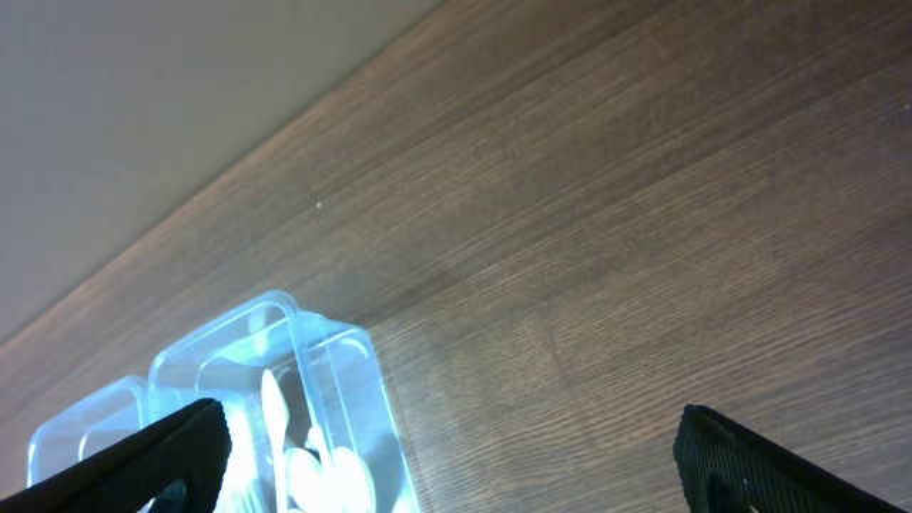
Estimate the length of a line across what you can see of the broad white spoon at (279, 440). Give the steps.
Real span ~ 9.2 cm
Edge pixels: (269, 369), (286, 484)
Apparent span = sqrt((286 - 269)**2 + (484 - 369)**2) = 116 px
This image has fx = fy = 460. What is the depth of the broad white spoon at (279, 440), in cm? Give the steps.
Distance = focal length * real span / apparent span = 460 * 9.2 / 116 = 36.5 cm
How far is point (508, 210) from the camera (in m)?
0.346
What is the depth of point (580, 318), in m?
0.307
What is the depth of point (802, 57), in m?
0.291
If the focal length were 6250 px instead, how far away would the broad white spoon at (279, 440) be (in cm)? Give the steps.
Distance = focal length * real span / apparent span = 6250 * 9.2 / 116 = 495.7 cm
